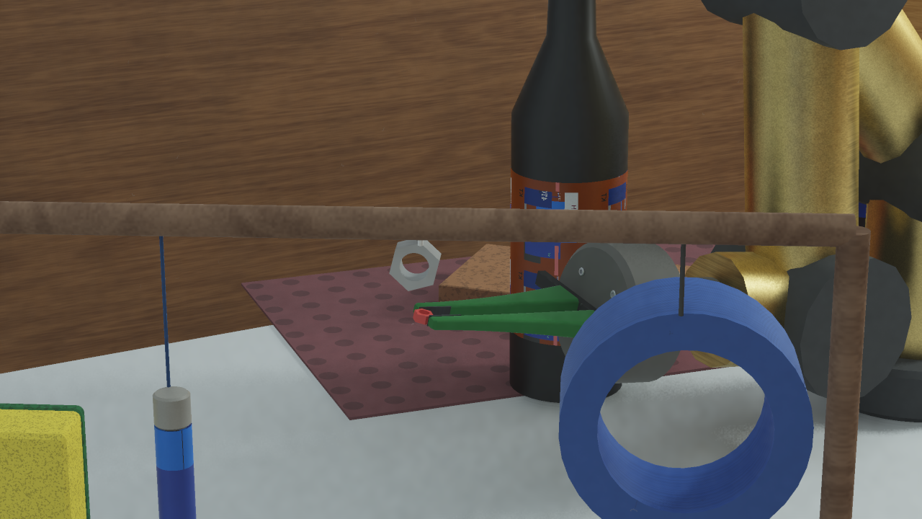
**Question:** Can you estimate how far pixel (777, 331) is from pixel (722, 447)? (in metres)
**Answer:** 0.38m.

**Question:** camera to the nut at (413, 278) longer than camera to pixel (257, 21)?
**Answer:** No.

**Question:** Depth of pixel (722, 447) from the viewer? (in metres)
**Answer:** 1.24m.

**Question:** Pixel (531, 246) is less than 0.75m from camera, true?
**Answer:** No.

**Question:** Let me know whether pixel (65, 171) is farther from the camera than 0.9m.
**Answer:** Yes.

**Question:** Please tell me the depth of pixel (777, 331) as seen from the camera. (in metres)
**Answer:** 0.86m.

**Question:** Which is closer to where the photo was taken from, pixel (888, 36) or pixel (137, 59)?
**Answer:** Pixel (888, 36).

